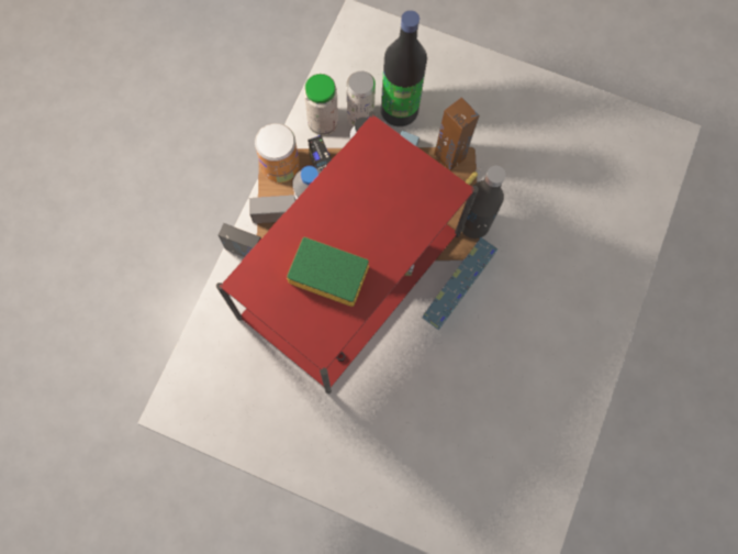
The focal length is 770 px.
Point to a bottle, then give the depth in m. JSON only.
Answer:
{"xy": [485, 203], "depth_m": 1.302}

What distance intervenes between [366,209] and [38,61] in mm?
1543

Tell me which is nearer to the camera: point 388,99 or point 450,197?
point 450,197

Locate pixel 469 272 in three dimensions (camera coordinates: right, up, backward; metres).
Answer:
(0.181, 0.009, -1.395)

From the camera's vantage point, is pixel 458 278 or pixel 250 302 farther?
pixel 458 278

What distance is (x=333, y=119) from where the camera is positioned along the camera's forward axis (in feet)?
4.77

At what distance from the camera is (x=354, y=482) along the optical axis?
1.33 m

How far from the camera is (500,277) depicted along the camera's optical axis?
56.44 inches

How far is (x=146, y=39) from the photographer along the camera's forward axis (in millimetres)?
2311

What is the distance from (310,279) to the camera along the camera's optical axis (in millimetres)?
1160

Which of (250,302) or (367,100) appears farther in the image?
(367,100)

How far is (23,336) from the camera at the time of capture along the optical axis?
6.737 feet

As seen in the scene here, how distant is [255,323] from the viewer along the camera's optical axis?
1386mm

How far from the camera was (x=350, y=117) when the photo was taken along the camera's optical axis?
4.841 feet

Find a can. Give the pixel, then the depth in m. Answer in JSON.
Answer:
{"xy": [360, 96], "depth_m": 1.386}

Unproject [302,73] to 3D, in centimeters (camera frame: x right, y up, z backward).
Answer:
(-19.8, 60.6, -228.9)

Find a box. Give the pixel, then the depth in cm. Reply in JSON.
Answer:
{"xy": [237, 240], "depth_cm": 135.3}

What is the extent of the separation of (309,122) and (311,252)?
400mm

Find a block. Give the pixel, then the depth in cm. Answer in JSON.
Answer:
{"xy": [269, 208], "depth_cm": 140.8}

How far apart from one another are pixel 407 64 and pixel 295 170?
0.30 metres

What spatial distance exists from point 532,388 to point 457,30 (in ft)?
4.41
